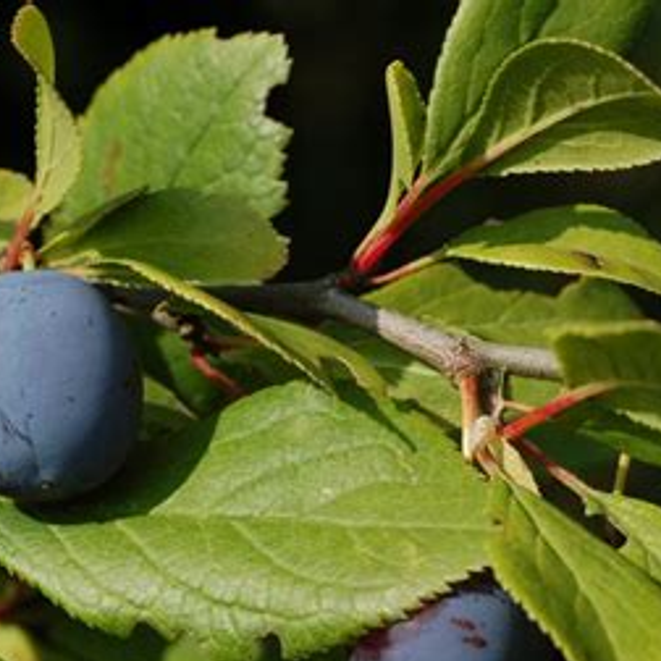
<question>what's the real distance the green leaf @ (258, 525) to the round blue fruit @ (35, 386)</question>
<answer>About 18 mm.</answer>
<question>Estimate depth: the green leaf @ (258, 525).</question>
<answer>About 198 mm.</answer>
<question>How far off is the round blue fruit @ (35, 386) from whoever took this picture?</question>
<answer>About 196 mm.</answer>
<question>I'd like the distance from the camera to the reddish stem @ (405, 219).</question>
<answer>About 216 mm.</answer>
